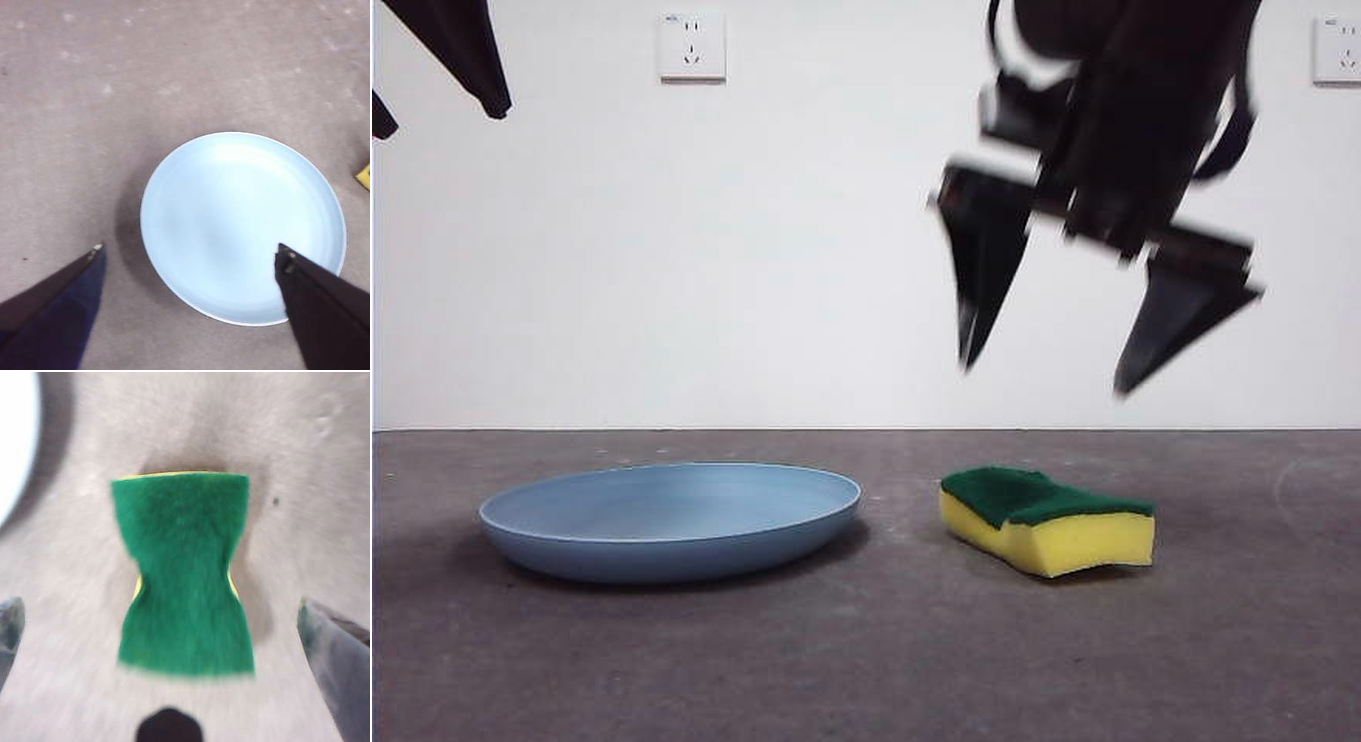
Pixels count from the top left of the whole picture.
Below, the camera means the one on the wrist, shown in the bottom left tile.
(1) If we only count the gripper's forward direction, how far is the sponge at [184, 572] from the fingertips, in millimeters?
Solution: Approximately 61 mm
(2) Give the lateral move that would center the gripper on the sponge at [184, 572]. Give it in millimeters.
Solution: Right: 11 mm
